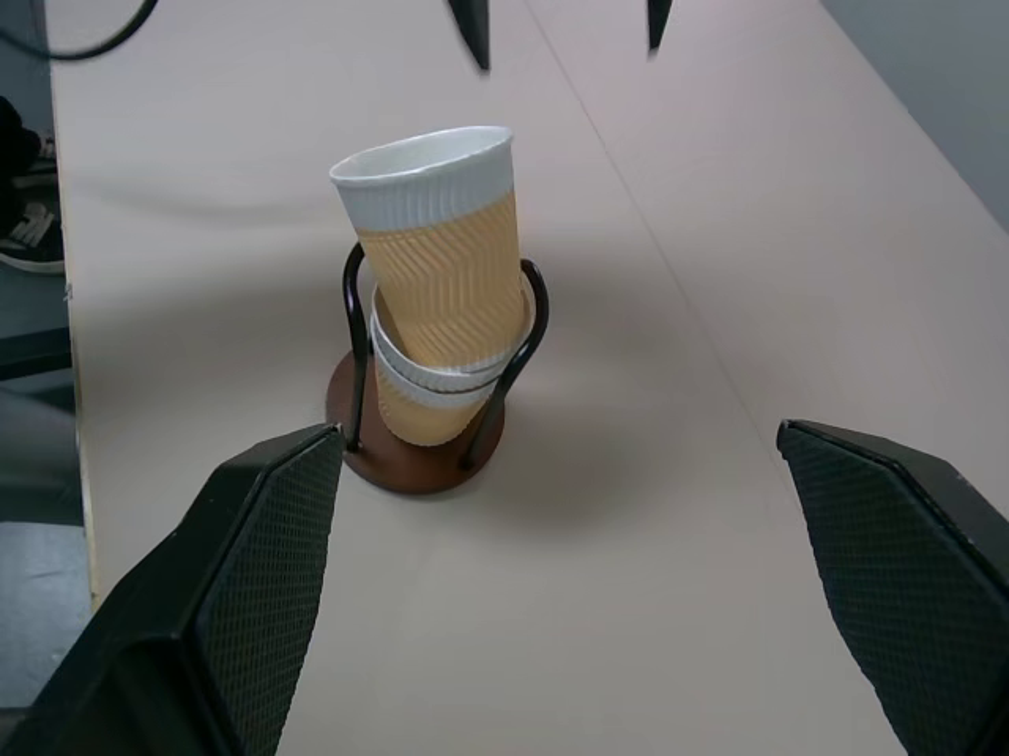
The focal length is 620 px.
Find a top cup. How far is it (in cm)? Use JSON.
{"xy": [429, 200], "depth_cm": 21.1}
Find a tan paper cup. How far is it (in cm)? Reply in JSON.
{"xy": [421, 416], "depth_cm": 29.2}
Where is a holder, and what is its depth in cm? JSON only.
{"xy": [390, 463], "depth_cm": 34.1}
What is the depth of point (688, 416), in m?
0.408
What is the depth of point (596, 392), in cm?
40.0
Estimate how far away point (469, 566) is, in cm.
33.2
